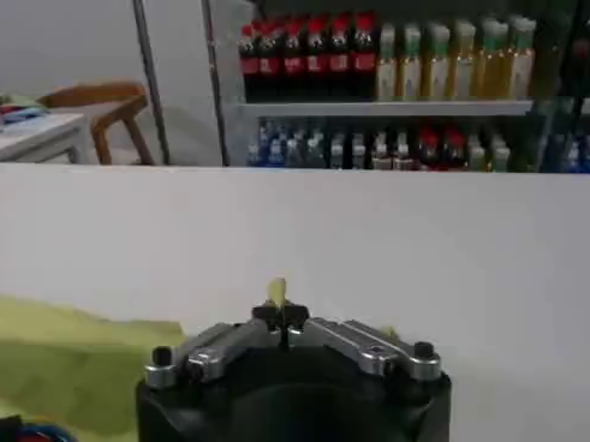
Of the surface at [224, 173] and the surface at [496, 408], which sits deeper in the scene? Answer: surface at [224, 173]
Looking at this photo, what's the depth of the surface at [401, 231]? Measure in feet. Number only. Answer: 1.5
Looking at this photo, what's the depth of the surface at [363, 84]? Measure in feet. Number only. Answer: 4.1
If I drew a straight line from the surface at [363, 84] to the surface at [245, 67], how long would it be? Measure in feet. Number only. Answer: 1.3
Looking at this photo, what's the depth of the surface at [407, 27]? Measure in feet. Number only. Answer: 4.0
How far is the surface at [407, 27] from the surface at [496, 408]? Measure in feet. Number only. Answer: 3.9
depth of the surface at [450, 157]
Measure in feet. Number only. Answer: 4.2
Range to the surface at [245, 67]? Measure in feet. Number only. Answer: 4.2
